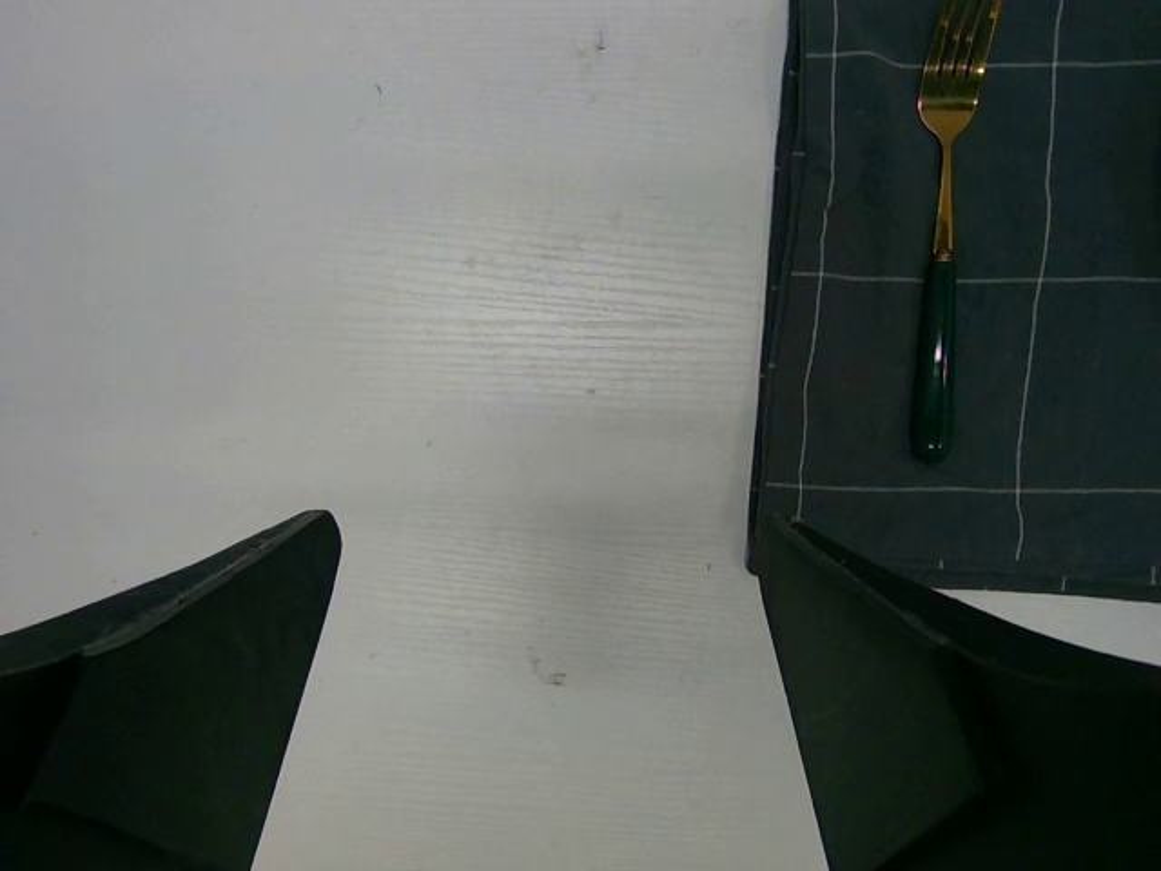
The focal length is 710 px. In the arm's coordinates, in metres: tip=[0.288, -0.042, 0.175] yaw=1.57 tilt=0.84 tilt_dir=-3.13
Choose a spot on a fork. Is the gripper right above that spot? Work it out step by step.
Fork: pixel (956, 58)
Spot straight below the gripper: (565, 469)
Offset right in the image: about 0.158 m
Offset up in the image: about 0.169 m
Image right, in the arm's axes = (cos(yaw), sin(yaw)) = (cos(1.57), sin(1.57)) = (0.001, 1.000)
Image up, in the arm's axes = (-sin(yaw), cos(yaw)) = (-1.000, 0.001)
Move = offset right * image right + offset up * image up = 0.158 * (0.001, 1.000) + 0.169 * (-1.000, 0.001) = (-0.169, 0.158) m
Goal = tip + move = (0.288, -0.042) + (-0.169, 0.158) = (0.119, 0.116) m
Length of the move = sqrt((-0.169)^2 + 0.158^2) = 0.231 m
Lined up (within 0.02 m)? 0.231 >= 0.02, so no
